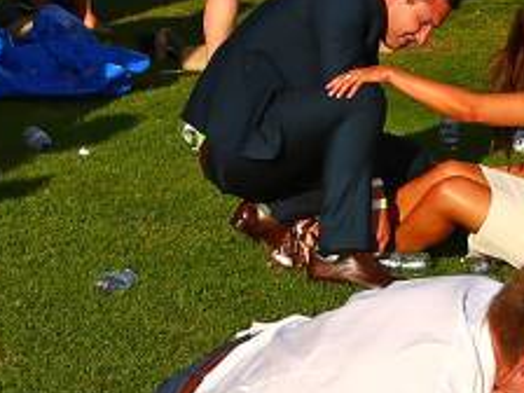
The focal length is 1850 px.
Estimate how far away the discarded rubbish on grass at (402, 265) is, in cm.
719.5
